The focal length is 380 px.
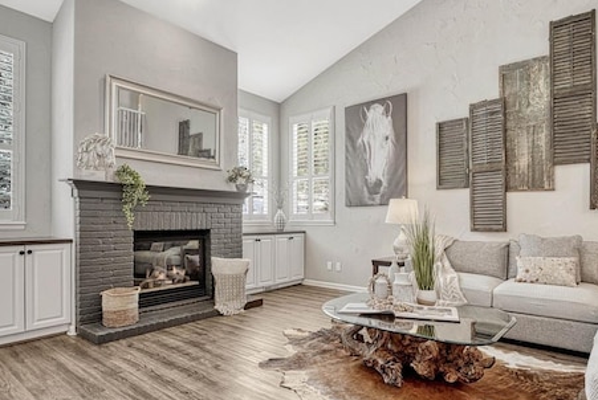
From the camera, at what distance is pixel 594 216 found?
3568 mm

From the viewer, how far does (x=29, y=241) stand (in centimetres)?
337

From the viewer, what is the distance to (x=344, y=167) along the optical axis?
18.3 feet

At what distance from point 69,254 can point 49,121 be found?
150 centimetres

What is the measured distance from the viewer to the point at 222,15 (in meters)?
4.50

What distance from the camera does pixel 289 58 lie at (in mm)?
5476

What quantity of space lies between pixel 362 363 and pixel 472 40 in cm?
385

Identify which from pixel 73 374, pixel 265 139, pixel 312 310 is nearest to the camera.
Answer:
pixel 73 374

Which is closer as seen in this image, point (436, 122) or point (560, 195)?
point (560, 195)

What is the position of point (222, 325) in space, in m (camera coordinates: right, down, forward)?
(-0.78, 1.29, 3.83)

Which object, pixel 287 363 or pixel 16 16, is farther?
pixel 16 16

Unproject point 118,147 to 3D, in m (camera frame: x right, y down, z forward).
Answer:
(-1.80, -0.51, 3.98)

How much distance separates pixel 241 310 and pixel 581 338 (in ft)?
10.7

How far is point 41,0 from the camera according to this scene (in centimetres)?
397

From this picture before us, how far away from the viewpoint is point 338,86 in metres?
5.71

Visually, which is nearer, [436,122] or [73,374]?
[73,374]

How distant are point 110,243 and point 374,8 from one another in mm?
4061

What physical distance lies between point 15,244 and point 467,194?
4524 mm

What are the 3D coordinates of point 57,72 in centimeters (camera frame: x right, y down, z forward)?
(-241, -127, 408)

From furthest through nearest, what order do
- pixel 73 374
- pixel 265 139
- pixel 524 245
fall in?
pixel 265 139 → pixel 524 245 → pixel 73 374

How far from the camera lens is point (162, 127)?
4361 mm

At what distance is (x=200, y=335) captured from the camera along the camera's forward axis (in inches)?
137

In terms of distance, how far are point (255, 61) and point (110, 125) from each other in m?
2.26
